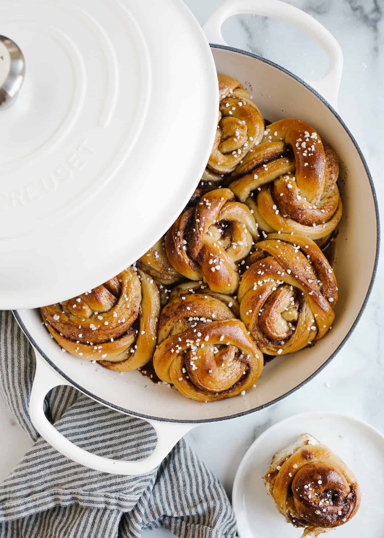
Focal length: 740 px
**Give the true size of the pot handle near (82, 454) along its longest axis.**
approx. 11.3cm

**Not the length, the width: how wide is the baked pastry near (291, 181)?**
approx. 10.5cm

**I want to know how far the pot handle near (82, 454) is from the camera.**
approx. 58.3cm

